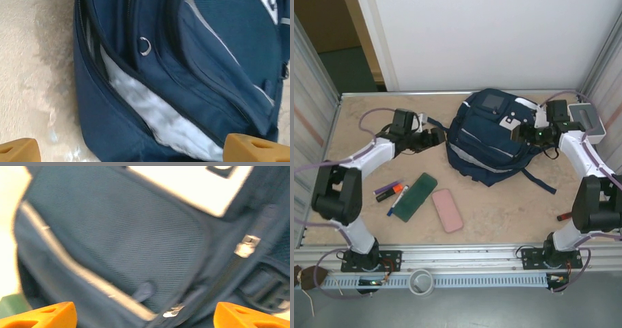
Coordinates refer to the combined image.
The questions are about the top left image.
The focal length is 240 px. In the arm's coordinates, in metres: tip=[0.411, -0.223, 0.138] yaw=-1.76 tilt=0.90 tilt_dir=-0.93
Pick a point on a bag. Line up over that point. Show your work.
Bag: pixel (190, 37)
Spot straight below the gripper: (30, 122)
Gap right in the picture ≈ 0.080 m
Gap up in the picture ≈ 0.063 m
Picture right, in the arm's axes = (cos(yaw), sin(yaw)) = (cos(-1.76), sin(-1.76)) = (-0.188, -0.982)
Picture up, in the arm's axes = (-sin(yaw), cos(yaw)) = (0.982, -0.188)
Move = gap right · picture right + gap up · picture up = 0.080 · (-0.188, -0.982) + 0.063 · (0.982, -0.188) = (0.047, -0.090) m
Goal = tip + move = (0.411, -0.223) + (0.047, -0.090) = (0.458, -0.313) m
Distance to move = √(0.047² + (-0.090)²) = 0.102 m
Lined up before the move (within 0.02 m)? 0.102 ≥ 0.02, so no
